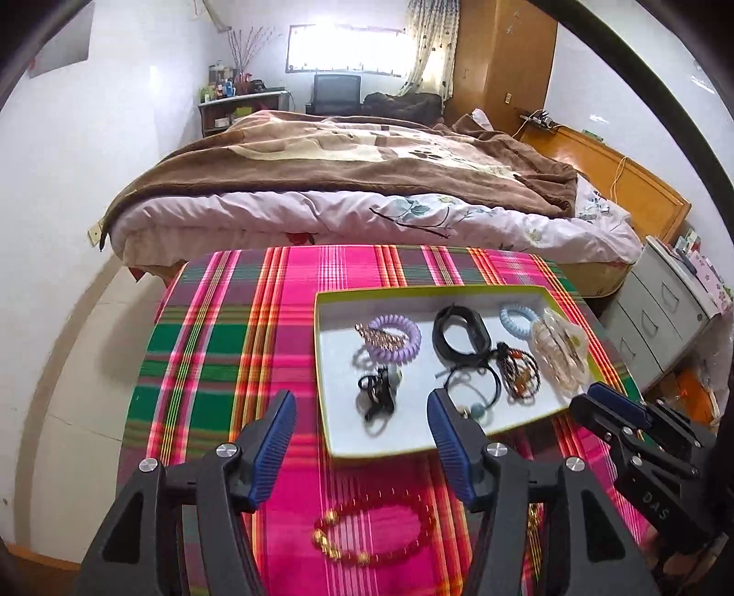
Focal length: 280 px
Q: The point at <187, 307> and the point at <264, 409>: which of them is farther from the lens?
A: the point at <187, 307>
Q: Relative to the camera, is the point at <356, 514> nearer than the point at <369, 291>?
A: yes
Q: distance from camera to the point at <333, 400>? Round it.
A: 22 cm
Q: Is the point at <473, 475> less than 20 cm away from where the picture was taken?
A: yes
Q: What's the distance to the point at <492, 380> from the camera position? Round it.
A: 24 cm
